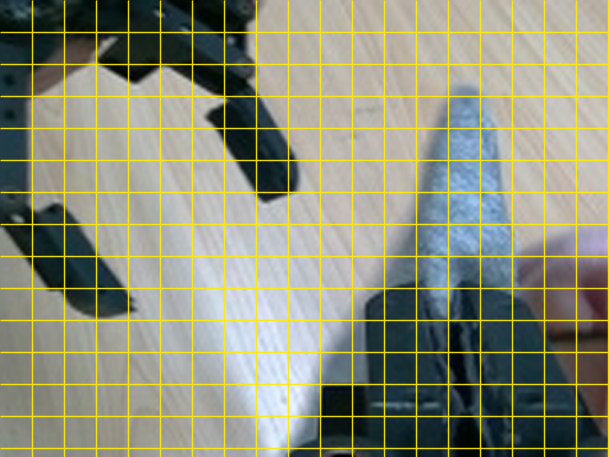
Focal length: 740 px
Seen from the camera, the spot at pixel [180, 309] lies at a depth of 395 mm.
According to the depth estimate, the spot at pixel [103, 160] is 458 mm from the camera.
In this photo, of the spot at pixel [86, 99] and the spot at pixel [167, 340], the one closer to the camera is the spot at pixel [167, 340].
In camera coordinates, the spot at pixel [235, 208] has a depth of 439 mm.
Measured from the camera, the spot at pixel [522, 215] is 445 mm away.
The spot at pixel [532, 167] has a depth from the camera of 471 mm.
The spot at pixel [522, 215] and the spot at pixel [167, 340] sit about 224 mm from each other.
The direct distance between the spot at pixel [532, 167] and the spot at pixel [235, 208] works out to 193 mm.
